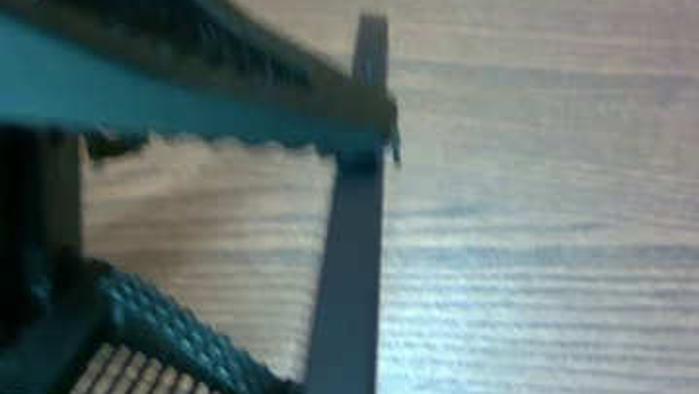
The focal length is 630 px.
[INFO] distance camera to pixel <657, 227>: 36.9 centimeters
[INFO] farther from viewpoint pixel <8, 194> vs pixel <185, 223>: Pixel <185, 223>
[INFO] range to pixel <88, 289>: 16.4 centimeters
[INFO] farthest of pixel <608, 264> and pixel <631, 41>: Pixel <631, 41>
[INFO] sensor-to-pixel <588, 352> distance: 34.0 centimeters
